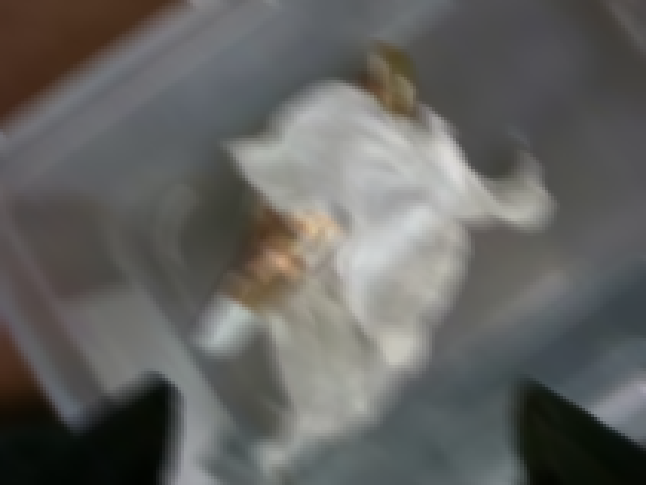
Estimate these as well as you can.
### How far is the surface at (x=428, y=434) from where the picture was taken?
24.3 cm

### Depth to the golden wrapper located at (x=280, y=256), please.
20.3 cm

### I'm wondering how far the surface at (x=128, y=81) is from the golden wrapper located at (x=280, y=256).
10.0 cm

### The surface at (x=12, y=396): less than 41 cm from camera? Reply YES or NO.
YES

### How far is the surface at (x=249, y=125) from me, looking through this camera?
23.9 cm

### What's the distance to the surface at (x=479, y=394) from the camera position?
24.2 cm

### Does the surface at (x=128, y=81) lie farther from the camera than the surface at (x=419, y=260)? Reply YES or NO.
NO

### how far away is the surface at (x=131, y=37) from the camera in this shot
26.2 cm

